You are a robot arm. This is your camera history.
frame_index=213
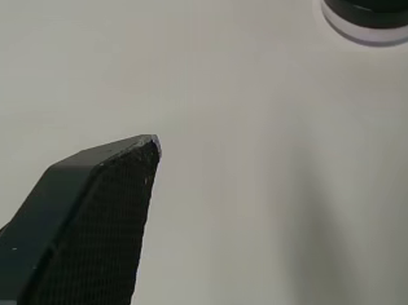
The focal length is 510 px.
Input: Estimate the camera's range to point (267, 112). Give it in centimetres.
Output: 20 cm
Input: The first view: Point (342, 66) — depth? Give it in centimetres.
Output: 20 cm
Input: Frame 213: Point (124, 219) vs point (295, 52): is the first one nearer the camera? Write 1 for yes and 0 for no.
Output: 1
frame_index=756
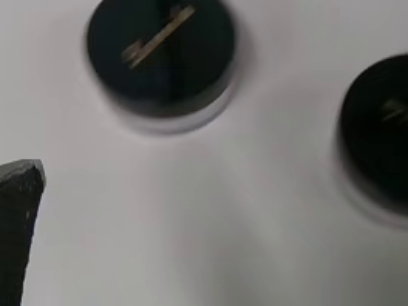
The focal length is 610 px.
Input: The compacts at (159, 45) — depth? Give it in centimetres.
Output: 20 cm
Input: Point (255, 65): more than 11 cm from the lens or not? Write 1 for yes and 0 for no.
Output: 1
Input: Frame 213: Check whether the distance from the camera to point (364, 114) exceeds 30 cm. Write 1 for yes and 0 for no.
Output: 0
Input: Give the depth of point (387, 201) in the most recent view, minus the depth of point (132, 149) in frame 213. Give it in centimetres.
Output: 8 cm
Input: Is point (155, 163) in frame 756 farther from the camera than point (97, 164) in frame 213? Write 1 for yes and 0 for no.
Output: 1
